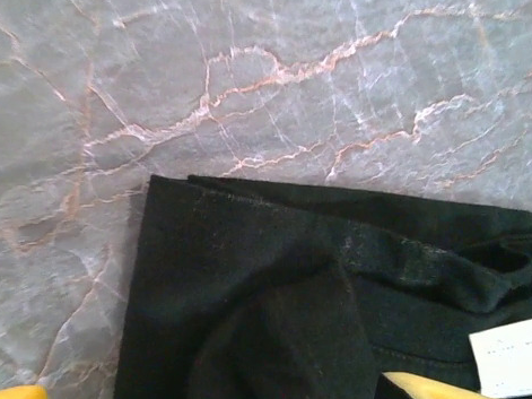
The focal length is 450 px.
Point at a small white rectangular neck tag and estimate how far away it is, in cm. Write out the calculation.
Pixel: (517, 357)
Edges: (509, 324), (524, 396)
Span in pixels = sqrt((524 - 509)^2 + (396 - 324)^2) = 74 px
True span: about 2.6 cm
Distance = focal length * true span / span in pixels = 450 * 2.6 / 74 = 15.8 cm
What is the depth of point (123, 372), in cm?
13.6
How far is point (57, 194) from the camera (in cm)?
13.3
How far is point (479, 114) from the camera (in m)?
0.20
